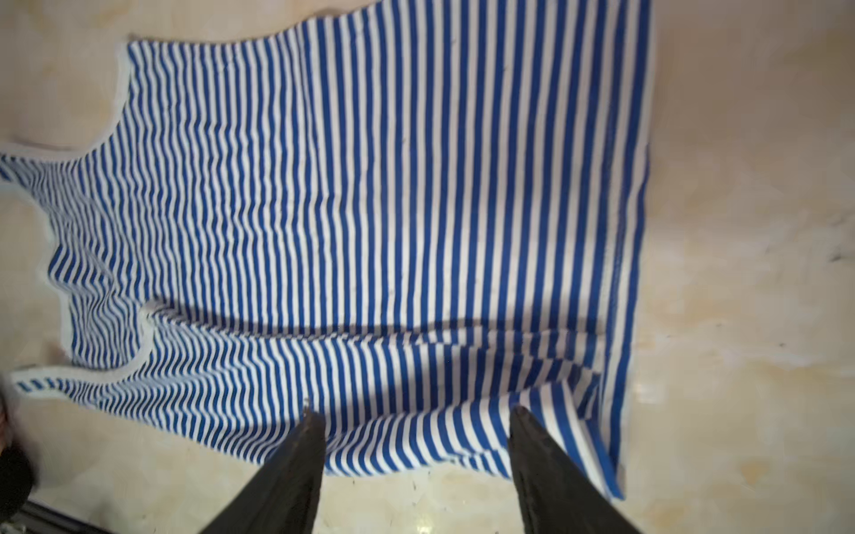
**how to center the jaws on the striped cloth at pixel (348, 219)? left or right, up or down, how much
Options: right: 5 centimetres, then up: 2 centimetres | left: 5 centimetres, then down: 2 centimetres | left: 5 centimetres, then up: 2 centimetres | right: 5 centimetres, then down: 2 centimetres**
left: 5 centimetres, then up: 2 centimetres

**Along the gripper's forward direction, how far do the fingertips have left to the striped cloth?
Options: 25 centimetres | 13 centimetres**
13 centimetres

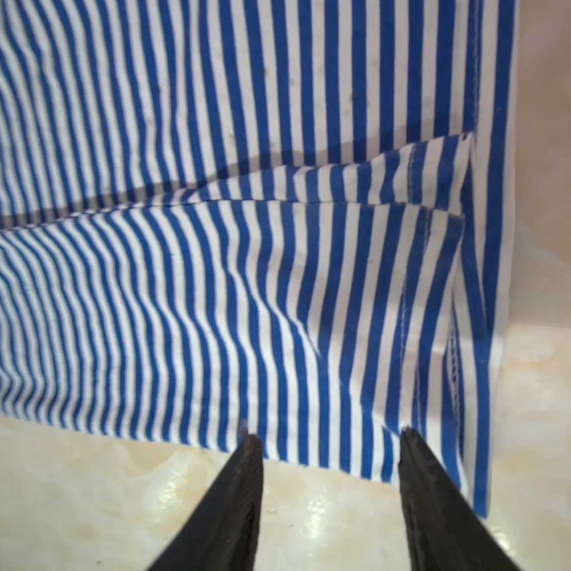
**how to center the jaws on the striped cloth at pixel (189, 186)? left or right, up or down, how much
Options: left: 6 centimetres, then down: 5 centimetres | left: 6 centimetres, then up: 5 centimetres | right: 6 centimetres, then down: 5 centimetres | right: 6 centimetres, then up: 5 centimetres**
left: 6 centimetres, then up: 5 centimetres

**Along the gripper's forward direction, how far do the fingertips have left to the striped cloth?
Options: 3 centimetres | 8 centimetres | 5 centimetres**
8 centimetres

